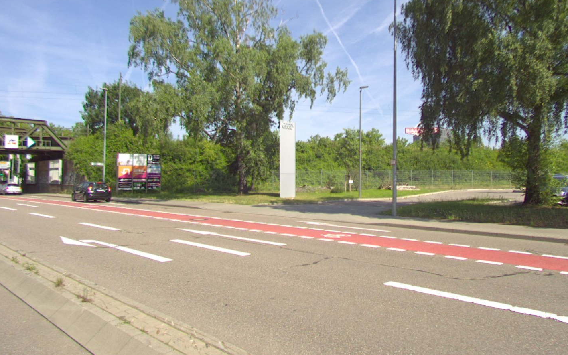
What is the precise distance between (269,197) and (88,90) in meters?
49.7

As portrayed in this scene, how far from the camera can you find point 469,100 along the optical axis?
556 inches

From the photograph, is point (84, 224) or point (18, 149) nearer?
point (84, 224)

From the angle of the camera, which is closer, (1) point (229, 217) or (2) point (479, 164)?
(1) point (229, 217)

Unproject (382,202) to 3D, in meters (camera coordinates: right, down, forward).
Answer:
(6.99, 1.75, 28.02)

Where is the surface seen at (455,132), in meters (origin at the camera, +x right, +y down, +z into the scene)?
(7.66, -1.93, 17.31)

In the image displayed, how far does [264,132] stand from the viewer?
3443 cm

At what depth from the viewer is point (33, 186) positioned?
187 feet

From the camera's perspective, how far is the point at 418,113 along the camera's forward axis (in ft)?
70.2

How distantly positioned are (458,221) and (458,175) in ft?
124

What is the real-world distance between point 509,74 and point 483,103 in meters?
2.45

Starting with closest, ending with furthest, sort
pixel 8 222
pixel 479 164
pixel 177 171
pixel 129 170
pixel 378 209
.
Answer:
pixel 8 222 < pixel 378 209 < pixel 129 170 < pixel 177 171 < pixel 479 164

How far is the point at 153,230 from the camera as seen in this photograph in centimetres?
1240

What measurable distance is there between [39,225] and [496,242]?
1419 cm

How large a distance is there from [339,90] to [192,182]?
2088 centimetres

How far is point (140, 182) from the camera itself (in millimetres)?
39972

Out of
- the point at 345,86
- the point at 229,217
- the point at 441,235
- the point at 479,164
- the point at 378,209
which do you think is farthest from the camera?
the point at 479,164

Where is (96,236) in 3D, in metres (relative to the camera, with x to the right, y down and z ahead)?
(-4.95, 1.50, 11.07)

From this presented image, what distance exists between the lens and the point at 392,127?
17311 mm

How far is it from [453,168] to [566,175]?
37496 mm

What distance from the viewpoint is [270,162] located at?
3156 centimetres

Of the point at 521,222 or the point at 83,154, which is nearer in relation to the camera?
the point at 521,222

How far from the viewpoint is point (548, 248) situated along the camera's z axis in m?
9.65
